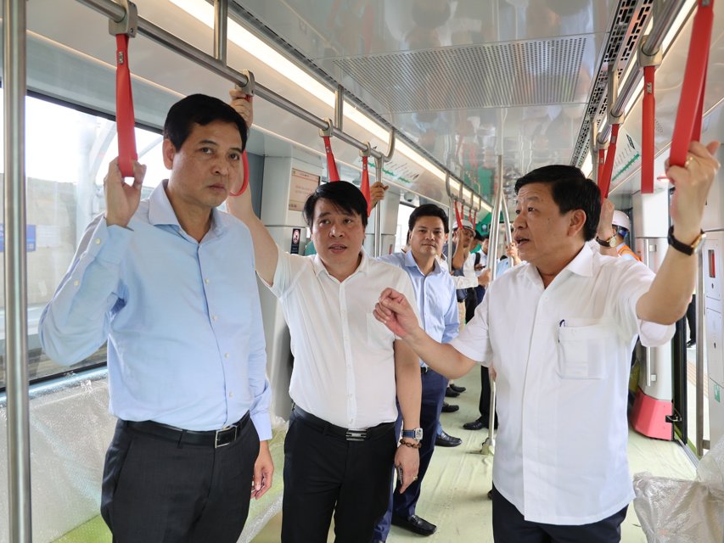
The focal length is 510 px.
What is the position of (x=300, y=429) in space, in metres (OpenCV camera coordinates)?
(-0.27, 0.69, 2.22)

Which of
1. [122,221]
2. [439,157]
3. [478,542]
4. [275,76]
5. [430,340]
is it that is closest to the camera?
[122,221]

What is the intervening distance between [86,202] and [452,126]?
256 cm

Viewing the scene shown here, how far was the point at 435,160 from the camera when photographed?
562 cm

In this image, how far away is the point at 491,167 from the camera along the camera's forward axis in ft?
20.2

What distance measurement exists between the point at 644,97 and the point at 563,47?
1.00 meters

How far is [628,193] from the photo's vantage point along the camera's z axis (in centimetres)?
695

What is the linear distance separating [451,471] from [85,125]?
3773 millimetres

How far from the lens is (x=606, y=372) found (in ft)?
5.60

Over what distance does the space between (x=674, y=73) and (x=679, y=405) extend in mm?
4022

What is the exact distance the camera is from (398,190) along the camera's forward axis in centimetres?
716

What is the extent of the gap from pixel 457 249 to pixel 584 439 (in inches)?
167

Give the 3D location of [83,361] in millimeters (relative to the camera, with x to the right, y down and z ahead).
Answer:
(-1653, 536, 2988)

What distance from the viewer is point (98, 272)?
1270 millimetres

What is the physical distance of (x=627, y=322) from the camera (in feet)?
5.53

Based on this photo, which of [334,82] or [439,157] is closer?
[334,82]

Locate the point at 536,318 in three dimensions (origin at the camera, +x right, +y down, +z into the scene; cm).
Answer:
(60, 16, 178)

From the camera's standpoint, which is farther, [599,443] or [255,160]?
[255,160]

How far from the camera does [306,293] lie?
230 cm

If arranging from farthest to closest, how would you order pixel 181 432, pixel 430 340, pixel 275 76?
1. pixel 275 76
2. pixel 430 340
3. pixel 181 432

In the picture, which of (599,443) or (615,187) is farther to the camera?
(615,187)

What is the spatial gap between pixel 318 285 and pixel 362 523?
104 centimetres

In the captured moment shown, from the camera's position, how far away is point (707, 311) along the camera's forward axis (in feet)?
13.4
